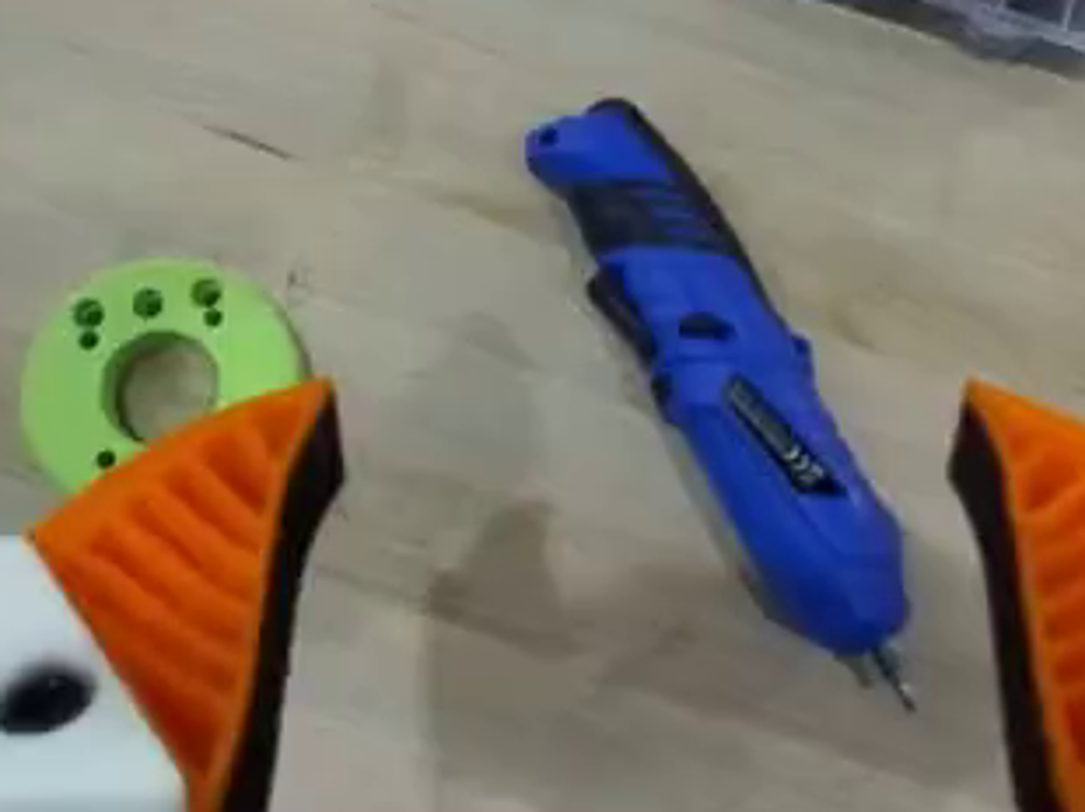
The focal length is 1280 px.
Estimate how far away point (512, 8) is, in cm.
47.8
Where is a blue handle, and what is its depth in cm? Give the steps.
Position in the image: (677, 288)
Edges: (667, 413), (800, 336)
Size in pixels = √((800 - 667)² + (413 - 336)²) = 154 px
Real size ≈ 4.8 cm
Distance from the camera = focal length × real size / size in pixels = 1280 × 4.8 / 154 = 39.9 cm
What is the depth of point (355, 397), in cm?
44.2
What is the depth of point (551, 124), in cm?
43.7
